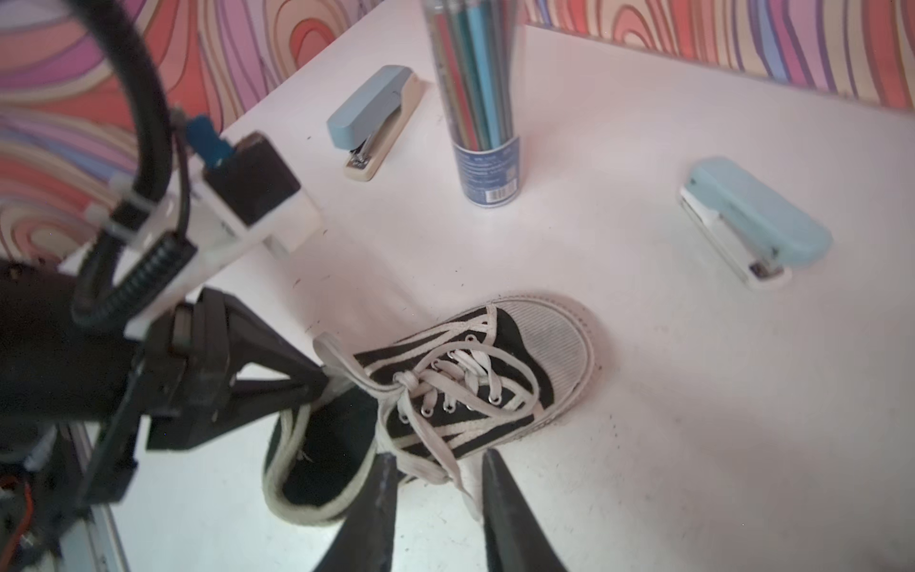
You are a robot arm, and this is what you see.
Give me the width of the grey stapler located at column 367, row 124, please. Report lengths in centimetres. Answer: 7.1 cm or so.
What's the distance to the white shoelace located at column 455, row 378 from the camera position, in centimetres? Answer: 23.8 cm.
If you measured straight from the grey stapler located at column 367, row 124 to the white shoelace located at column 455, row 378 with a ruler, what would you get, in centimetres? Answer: Straight line: 28.4 cm.
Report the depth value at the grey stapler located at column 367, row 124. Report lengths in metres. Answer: Estimated at 0.365 m.
